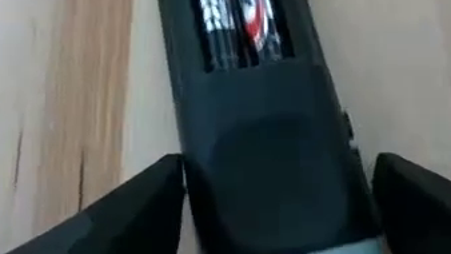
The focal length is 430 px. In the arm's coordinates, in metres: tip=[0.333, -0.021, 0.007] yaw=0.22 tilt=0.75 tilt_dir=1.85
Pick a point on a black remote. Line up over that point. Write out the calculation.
Black remote: pixel (258, 120)
Going straight down, the gripper lands at: (281, 173)
Gap right in the image ≈ -0.005 m
Gap up in the image ≈ 0.007 m
Image right, in the arm's axes = (cos(yaw), sin(yaw)) = (cos(0.22), sin(0.22)) = (0.976, 0.218)
Image up, in the arm's axes = (-sin(yaw), cos(yaw)) = (-0.218, 0.976)
Move = gap right × image right + gap up × image up = -0.005 × (0.976, 0.218) + 0.007 × (-0.218, 0.976) = (-0.006, 0.006) m
Goal = tip + move = (0.333, -0.021) + (-0.006, 0.006) = (0.327, -0.015) m
Length of the move = √((-0.006)² + 0.006²) = 0.008 m
Lined up to begin with (within 0.02 m)? 0.008 < 0.02, so yes
